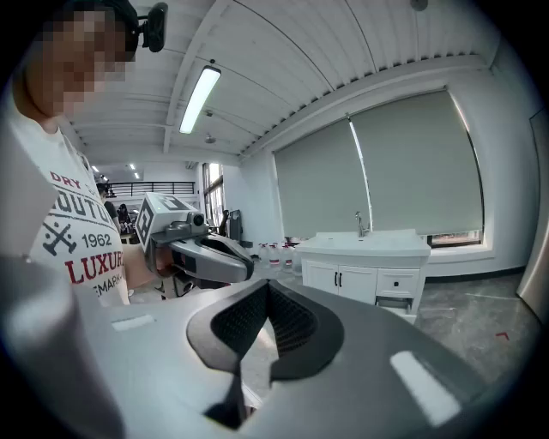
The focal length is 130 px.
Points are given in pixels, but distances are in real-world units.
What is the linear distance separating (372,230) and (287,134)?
2380mm

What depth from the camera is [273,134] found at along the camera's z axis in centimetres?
247.4

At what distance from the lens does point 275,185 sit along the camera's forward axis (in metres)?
2.894

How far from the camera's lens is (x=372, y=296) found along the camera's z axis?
753mm

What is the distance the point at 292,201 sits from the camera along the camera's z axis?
268.7 cm

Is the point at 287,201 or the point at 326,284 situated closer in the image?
the point at 326,284

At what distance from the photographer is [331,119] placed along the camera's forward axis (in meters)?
1.816

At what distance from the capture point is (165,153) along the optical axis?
6.991 feet

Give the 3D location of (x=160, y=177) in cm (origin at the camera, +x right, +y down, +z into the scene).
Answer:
(-528.2, -186.2, 484.8)

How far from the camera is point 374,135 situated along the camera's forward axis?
1469 mm

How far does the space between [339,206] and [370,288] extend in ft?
4.889

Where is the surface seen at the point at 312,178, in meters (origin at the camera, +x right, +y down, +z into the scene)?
(0.735, -0.719, 2.300)

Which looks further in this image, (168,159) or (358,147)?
(168,159)

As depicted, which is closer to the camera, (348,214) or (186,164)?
(348,214)

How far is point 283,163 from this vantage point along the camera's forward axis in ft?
8.946

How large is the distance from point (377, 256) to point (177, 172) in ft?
24.637

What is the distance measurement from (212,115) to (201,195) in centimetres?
469.9
